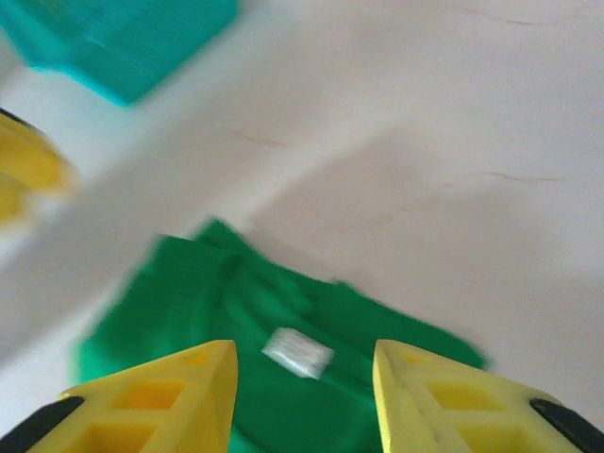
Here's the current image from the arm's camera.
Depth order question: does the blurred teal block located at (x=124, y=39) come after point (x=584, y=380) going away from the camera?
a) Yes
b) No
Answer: a)
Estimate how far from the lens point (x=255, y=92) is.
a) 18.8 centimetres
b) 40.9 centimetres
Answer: b)
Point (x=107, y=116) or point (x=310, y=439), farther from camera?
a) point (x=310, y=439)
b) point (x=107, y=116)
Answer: b)
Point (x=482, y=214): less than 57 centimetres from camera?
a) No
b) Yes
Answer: b)
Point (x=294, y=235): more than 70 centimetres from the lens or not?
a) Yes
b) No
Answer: b)
